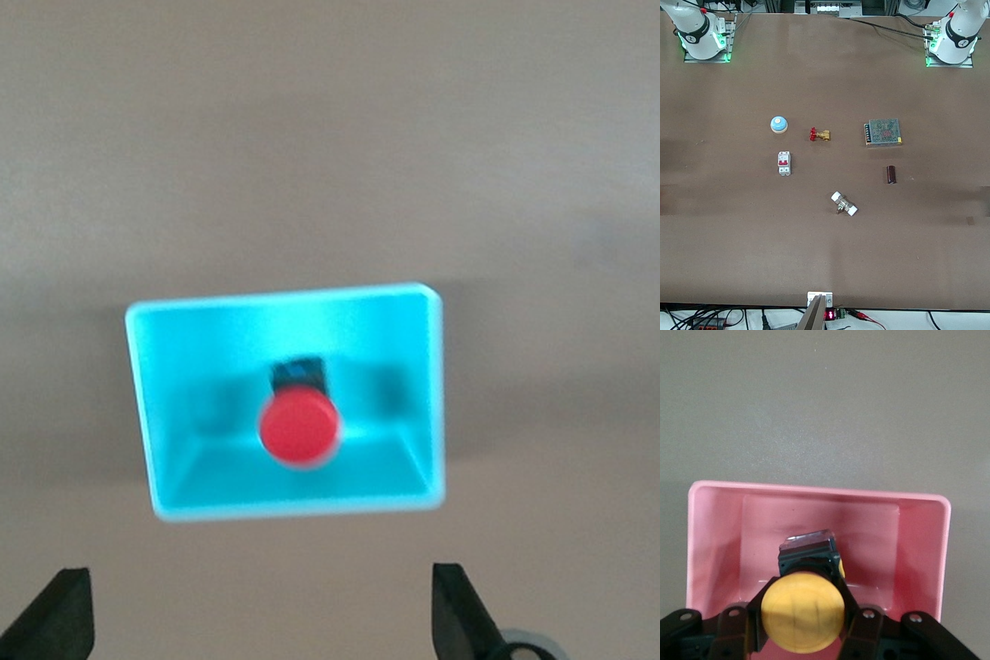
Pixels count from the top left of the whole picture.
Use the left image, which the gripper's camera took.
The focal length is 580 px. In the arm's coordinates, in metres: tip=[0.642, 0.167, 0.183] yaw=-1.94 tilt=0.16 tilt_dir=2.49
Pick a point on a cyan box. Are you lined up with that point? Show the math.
Cyan box: pixel (161, 430)
Where the gripper would land: (289, 439)
Offset right in the picture ≈ -0.068 m
Offset up in the picture ≈ -0.005 m
Picture right, in the arm's axes = (cos(yaw), sin(yaw)) = (cos(-1.94), sin(-1.94)) = (-0.361, -0.933)
Picture up, in the arm's axes = (-sin(yaw), cos(yaw)) = (0.933, -0.361)
Move = offset right * picture right + offset up * picture up = -0.068 * (-0.361, -0.933) + (-0.005) * (0.933, -0.361) = (0.020, 0.065) m
Target = tip + move = (0.642, 0.167) + (0.020, 0.065) = (0.662, 0.232) m
Distance to move = sqrt(0.020^2 + 0.065^2) = 0.068 m
Lined up (within 0.02 m)? 0.068 >= 0.02, so no
